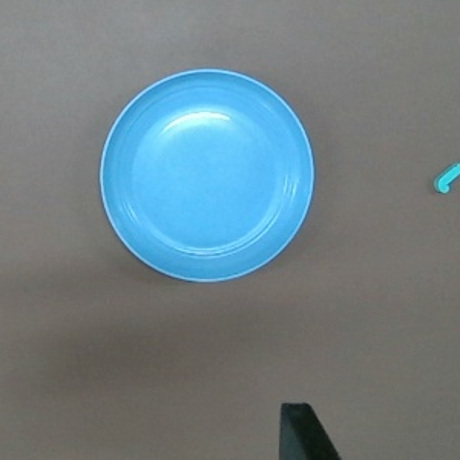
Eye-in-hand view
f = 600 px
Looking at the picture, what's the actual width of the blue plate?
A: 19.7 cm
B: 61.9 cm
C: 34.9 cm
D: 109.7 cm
A
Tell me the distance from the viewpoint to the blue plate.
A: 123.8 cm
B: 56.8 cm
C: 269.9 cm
B
